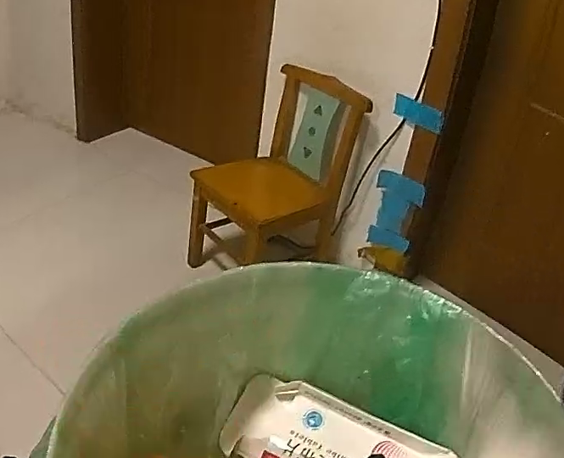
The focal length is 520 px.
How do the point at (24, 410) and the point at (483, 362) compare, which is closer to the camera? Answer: The point at (483, 362) is in front.
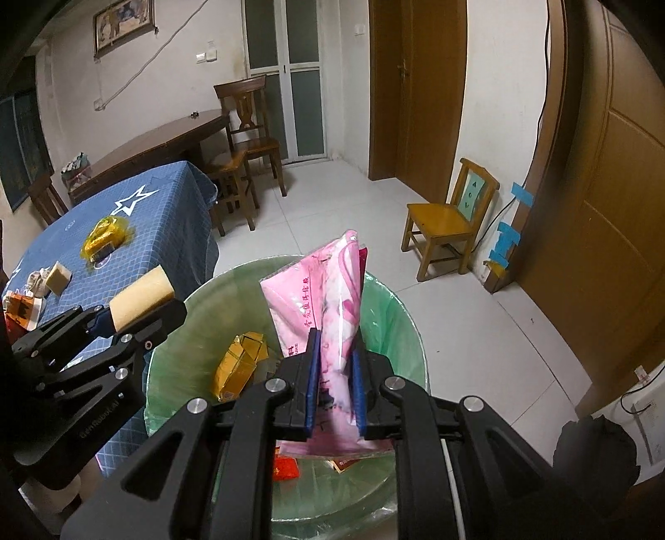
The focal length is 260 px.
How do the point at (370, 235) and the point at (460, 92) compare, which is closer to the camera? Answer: The point at (460, 92) is in front.
